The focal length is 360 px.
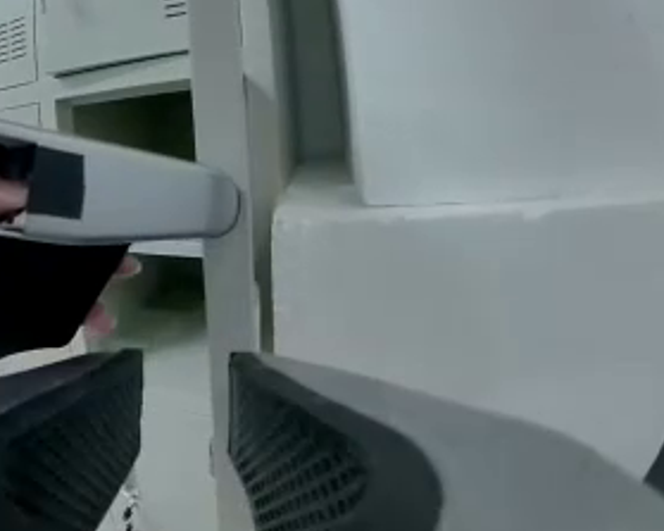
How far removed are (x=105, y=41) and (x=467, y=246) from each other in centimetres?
42.0

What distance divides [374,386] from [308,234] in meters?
0.22

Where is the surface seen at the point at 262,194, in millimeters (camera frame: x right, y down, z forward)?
(-70, -74, 371)

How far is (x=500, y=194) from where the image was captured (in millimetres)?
322

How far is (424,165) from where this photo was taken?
0.31m

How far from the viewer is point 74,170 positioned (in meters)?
0.07

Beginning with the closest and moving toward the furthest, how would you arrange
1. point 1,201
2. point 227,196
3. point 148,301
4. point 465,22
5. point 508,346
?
point 1,201, point 227,196, point 465,22, point 508,346, point 148,301

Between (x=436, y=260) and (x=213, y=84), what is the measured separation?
0.24m

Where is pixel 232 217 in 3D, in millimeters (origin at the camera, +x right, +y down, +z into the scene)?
(-33, -16, 120)

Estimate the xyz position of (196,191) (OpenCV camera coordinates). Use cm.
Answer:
(-4.1, -2.2, 10.5)

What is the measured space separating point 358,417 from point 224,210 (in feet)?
0.24

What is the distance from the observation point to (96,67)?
308 millimetres

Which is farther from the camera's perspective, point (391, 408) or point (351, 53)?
point (351, 53)

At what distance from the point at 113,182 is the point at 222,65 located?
0.204 ft

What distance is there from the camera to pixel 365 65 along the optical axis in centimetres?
28.3

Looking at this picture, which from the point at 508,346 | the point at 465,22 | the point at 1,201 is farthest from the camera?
the point at 508,346

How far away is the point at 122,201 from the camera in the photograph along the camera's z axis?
0.282 ft

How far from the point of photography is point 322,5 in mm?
615

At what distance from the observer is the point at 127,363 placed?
9.6cm

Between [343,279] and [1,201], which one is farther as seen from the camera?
[343,279]

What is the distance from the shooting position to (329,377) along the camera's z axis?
0.342ft

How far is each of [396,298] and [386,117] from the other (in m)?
0.15

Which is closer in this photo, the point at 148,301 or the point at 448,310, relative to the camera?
the point at 448,310
